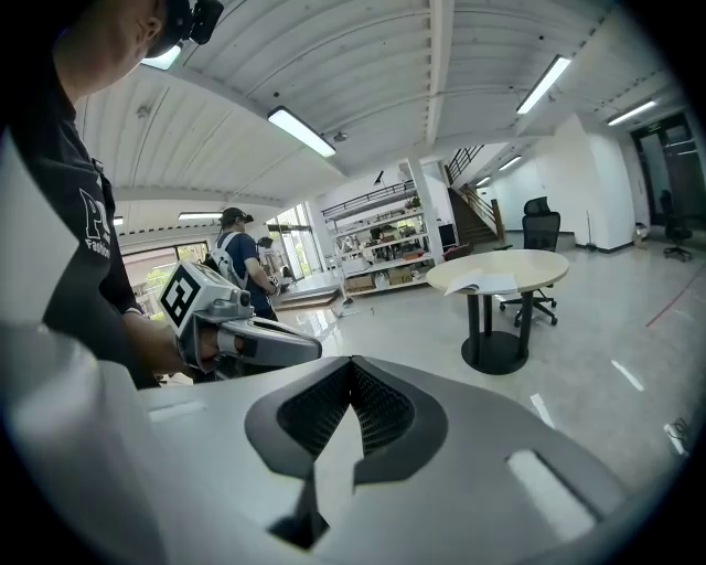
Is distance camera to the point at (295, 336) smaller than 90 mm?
No
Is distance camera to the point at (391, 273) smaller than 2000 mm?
No
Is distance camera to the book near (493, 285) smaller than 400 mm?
No
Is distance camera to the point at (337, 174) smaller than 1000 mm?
No
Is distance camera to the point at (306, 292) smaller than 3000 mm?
No
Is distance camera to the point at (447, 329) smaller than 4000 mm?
Yes
